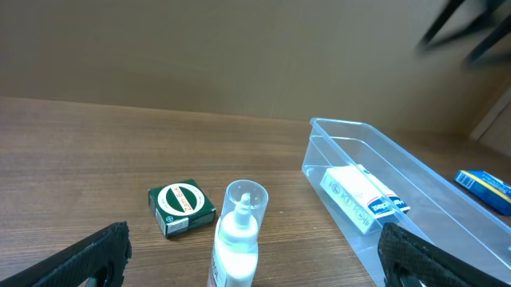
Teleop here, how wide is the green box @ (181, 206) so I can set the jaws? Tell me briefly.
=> Something like 0.065 m.
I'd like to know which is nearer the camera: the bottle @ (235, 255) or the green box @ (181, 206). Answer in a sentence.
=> The closer one is the bottle.
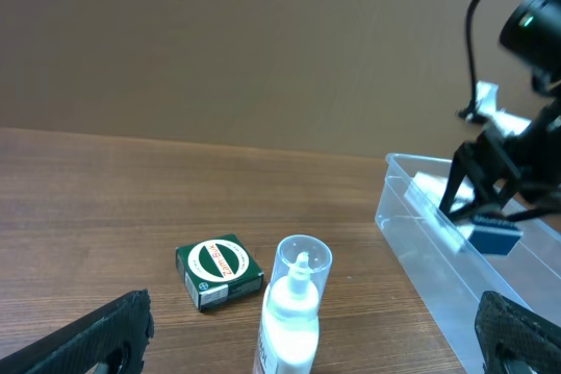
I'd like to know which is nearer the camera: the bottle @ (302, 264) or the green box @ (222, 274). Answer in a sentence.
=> The closer one is the bottle.
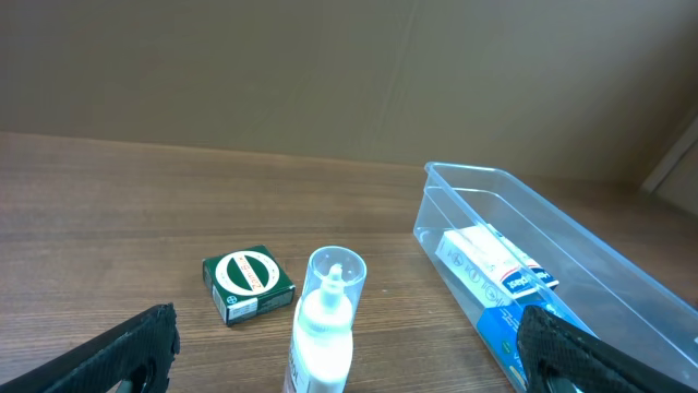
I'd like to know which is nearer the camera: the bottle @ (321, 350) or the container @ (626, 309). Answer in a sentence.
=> The closer one is the bottle.
